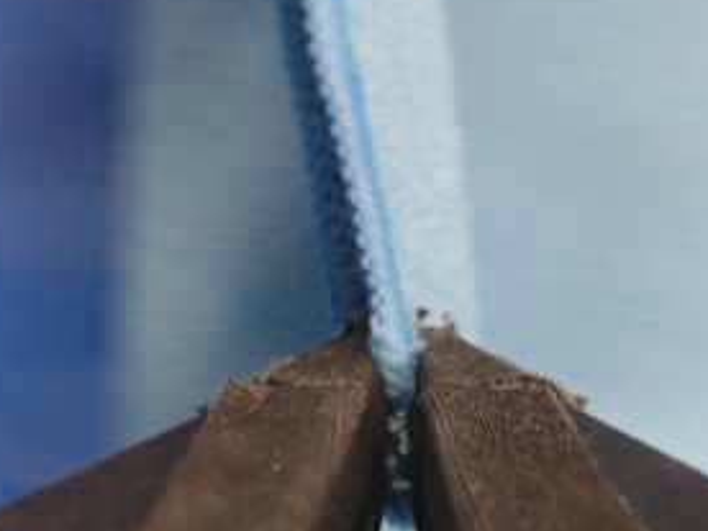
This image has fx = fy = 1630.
**Which is nearer to us in this shot, the spot at pixel x=14, y=493 or the spot at pixel x=268, y=516?**
the spot at pixel x=268, y=516

**what is distance of the spot at pixel x=614, y=52 to the camera
Measure in centimetres.**
23.4 centimetres

**Is the spot at pixel x=60, y=134 more than 10 centimetres from where the picture was taken?**
yes

**How far is the spot at pixel x=314, y=527 located from the spot at pixel x=591, y=144, in centimetres?**
13.1 centimetres

**If I'm looking through this camera, how far away is the spot at pixel x=314, y=527, in centimetres?**
10.9 centimetres

**Where along the depth axis is the spot at pixel x=591, y=144, counting from the camera, in centimetres?**
23.0 centimetres

